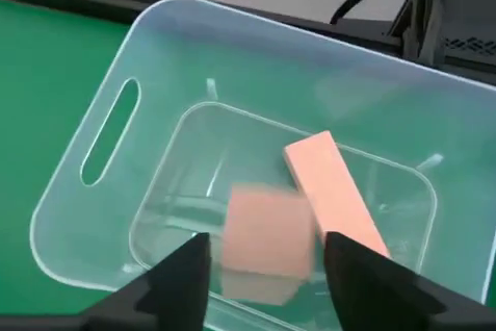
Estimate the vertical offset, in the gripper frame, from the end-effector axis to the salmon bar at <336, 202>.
Down 0.021 metres.
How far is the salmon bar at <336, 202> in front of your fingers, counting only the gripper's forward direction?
Around 0.084 metres.
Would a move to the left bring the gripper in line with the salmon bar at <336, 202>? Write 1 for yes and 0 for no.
0
